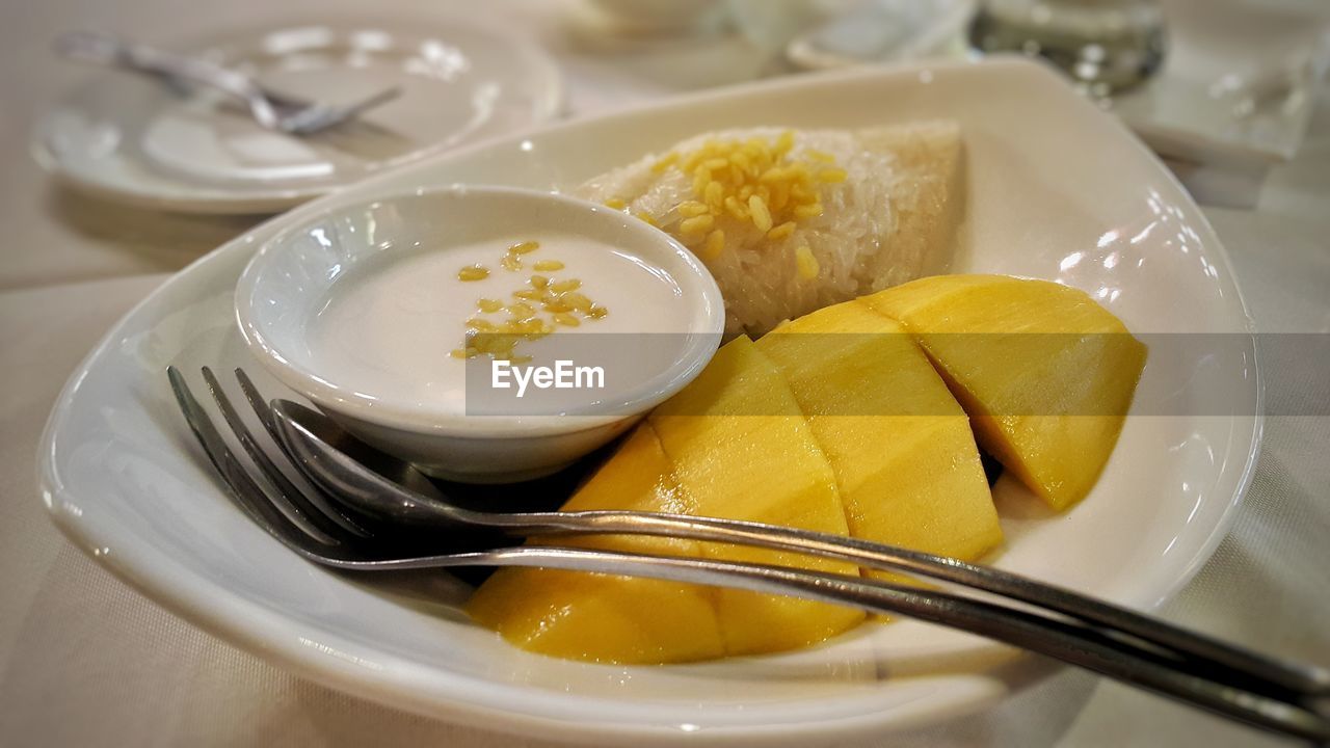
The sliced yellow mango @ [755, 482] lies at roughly 22.1 cm from the camera.
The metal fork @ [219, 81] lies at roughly 42.9 cm from the camera.
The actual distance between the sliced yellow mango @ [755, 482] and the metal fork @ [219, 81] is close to 29.0 cm.
